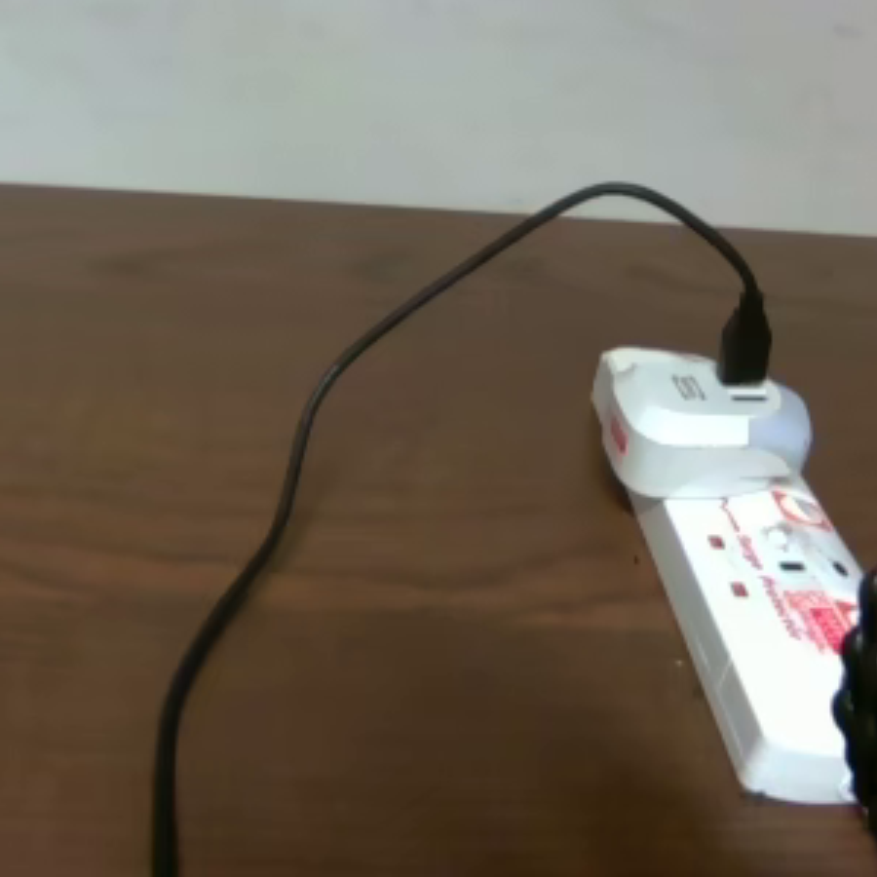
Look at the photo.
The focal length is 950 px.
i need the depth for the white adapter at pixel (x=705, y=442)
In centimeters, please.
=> About 32.9 centimeters.
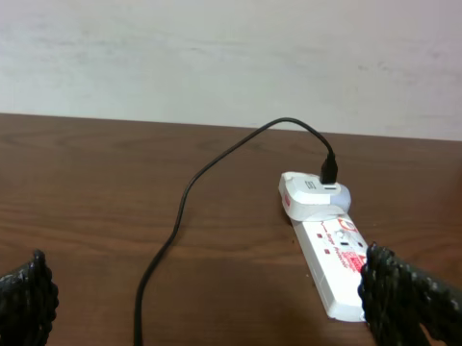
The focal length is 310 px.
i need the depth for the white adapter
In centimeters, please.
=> About 32.9 centimeters.
